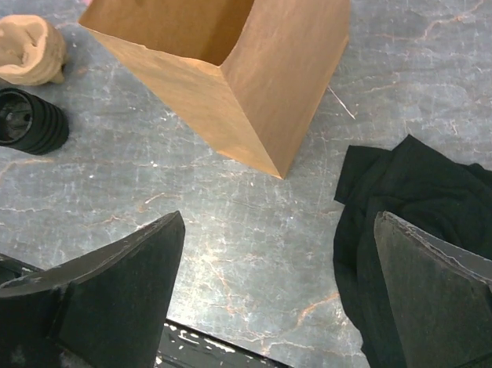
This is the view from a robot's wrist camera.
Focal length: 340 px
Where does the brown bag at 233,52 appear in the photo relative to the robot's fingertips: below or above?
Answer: above
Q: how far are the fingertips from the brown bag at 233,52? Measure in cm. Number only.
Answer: 12.9
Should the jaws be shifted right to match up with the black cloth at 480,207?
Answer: yes
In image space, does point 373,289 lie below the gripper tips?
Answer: yes
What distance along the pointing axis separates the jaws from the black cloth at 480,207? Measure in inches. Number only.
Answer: 5.9
